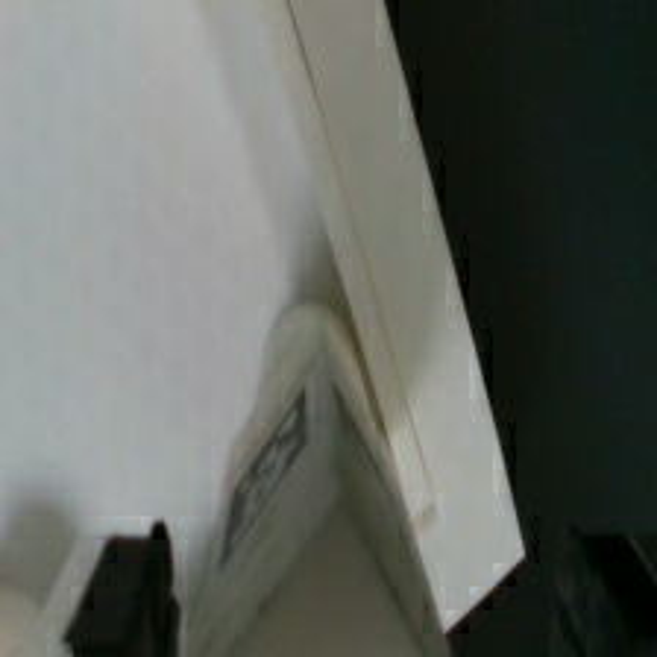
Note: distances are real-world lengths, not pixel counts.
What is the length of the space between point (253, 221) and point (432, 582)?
82mm

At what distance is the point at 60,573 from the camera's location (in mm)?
155

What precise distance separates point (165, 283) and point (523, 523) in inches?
5.19

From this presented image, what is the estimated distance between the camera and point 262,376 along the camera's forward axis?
14.3 centimetres

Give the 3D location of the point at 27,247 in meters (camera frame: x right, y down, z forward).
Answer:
(-0.093, -0.013, 0.142)

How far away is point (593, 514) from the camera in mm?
169

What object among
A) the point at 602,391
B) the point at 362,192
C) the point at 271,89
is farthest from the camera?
the point at 602,391

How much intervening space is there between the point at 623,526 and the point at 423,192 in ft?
0.375

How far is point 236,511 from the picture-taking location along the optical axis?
9.3cm

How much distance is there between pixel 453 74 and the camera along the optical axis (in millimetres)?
146

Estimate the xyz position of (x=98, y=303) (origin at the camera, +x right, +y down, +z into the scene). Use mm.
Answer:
(-74, -4, 146)

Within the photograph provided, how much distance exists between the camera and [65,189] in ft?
0.461

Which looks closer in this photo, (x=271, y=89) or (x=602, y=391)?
(x=271, y=89)

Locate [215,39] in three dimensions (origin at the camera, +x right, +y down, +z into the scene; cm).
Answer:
(-3.5, -4.8, 13.9)

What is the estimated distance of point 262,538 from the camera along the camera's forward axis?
0.243 ft

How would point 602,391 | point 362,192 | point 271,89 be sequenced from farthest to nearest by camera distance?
point 602,391, point 271,89, point 362,192

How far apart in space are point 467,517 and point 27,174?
14.2 cm

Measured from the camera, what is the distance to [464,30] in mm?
144

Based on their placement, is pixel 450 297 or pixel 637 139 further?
pixel 637 139

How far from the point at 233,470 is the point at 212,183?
56mm

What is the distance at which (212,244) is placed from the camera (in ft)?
0.479
